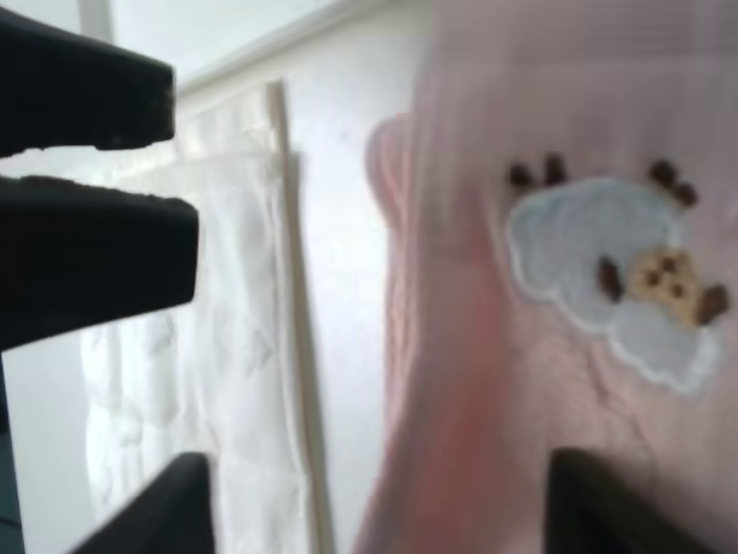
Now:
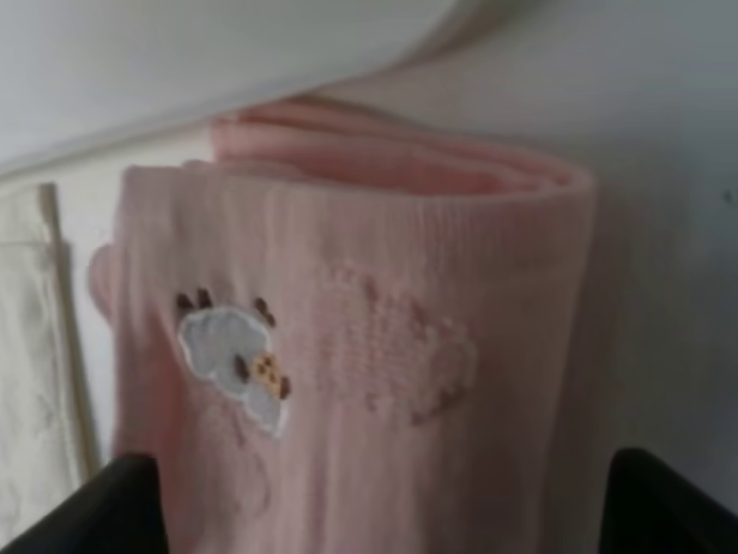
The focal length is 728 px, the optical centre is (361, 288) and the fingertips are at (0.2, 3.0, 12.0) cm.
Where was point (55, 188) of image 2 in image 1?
[284, 85]
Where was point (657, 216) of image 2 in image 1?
out of view
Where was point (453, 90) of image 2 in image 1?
out of view
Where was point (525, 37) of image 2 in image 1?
out of view
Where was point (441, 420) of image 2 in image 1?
out of view
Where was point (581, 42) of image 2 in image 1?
out of view
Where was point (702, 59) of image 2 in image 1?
out of view
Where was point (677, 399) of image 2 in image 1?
out of view
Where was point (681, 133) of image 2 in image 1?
out of view
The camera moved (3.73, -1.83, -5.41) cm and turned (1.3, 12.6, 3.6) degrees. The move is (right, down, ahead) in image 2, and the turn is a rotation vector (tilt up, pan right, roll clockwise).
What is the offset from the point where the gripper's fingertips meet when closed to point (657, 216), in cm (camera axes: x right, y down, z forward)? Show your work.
Match in image 1: out of view, so can't triangulate
Estimated depth ≈ 14.5 cm
Right of the camera = (x − centre x) × depth ÷ focal length = (657 − 361) × 14.5 ÷ 728 = 5.9 cm
Down from the camera = (y − centre y) × depth ÷ focal length = (216 − 288) × 14.5 ÷ 728 = -1.4 cm
Offset = (right, down, depth) − fingertips = (5.9, -1.4, 14.5) − (0.2, 3.0, 12.0) = (5.7, -4.4, 2.5) cm
Between the fingers? no
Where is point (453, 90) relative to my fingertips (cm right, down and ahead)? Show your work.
Match in image 1: out of view, so can't triangulate
Estimated depth ≈ 16.9 cm
Right of the camera = (x − centre x) × depth ÷ focal length = (453 − 361) × 16.9 ÷ 728 = 2.1 cm
Down from the camera = (y − centre y) × depth ÷ focal length = (90 − 288) × 16.9 ÷ 728 = -4.6 cm
Offset = (right, down, depth) − fingertips = (2.1, -4.6, 16.9) − (0.2, 3.0, 12.0) = (1.9, -7.6, 4.9) cm
Between the fingers? no
